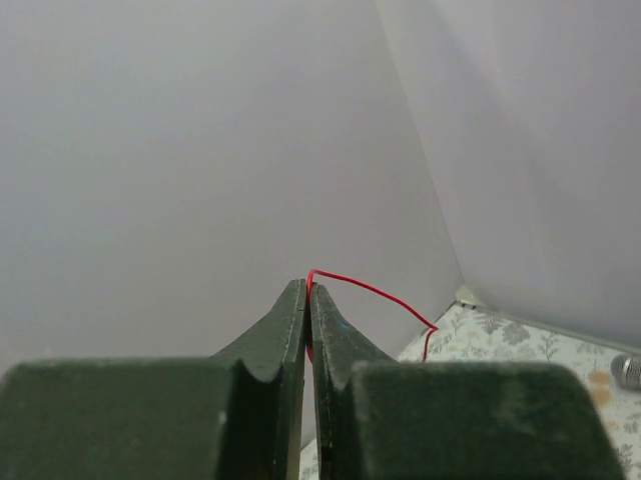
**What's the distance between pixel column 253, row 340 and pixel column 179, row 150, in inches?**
~22.3 inches.

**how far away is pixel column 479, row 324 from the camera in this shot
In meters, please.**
~0.872 meters.

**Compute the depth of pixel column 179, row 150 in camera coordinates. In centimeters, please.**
~59.6 centimeters.

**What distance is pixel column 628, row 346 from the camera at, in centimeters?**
~68.8 centimeters.

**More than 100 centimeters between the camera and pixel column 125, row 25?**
No.

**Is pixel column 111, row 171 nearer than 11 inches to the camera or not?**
No.

